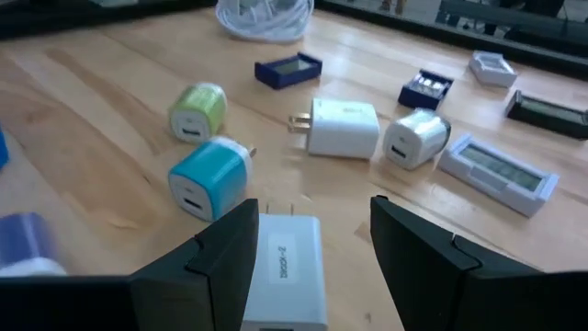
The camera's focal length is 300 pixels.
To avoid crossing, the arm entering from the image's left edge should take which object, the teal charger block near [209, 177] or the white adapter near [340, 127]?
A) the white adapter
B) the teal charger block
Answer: B) the teal charger block
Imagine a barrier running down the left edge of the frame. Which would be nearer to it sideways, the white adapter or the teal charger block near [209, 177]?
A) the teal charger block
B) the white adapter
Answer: A) the teal charger block
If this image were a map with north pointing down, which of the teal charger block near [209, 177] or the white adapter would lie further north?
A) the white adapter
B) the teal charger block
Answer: B) the teal charger block
